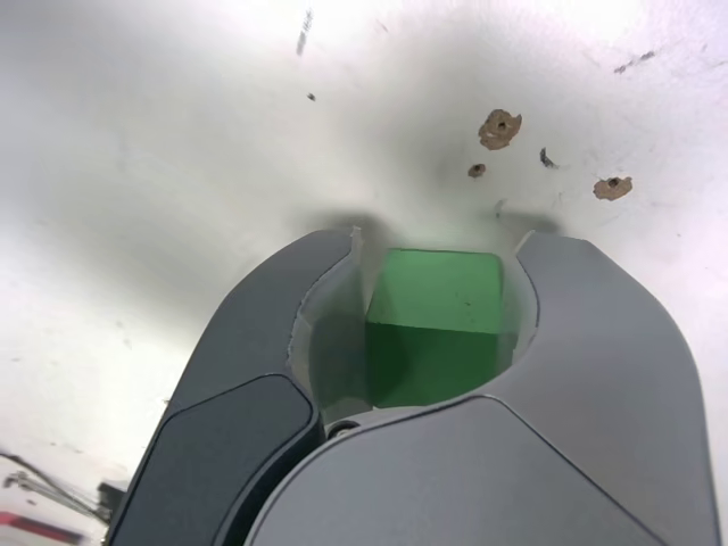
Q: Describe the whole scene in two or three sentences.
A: A gripper with two grey jaws, one darker than the other, is positioned around a green block on a white surface. The surface is scuffed, with a few chipped spots showing brown underneath. Some blurry items, including something red and dark cables or wires, are visible at the lower left.
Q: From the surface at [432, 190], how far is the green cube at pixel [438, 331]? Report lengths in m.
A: 0.049 metres
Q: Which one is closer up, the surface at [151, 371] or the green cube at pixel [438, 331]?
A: The green cube at pixel [438, 331]
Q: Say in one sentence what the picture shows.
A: The picture shows a green block between the grey jaws of a gripper, above a worn white surface.
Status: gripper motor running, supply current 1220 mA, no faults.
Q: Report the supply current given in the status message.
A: 1220 mA
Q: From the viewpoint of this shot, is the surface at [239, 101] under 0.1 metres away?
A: No
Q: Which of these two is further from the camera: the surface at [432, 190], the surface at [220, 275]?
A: The surface at [220, 275]
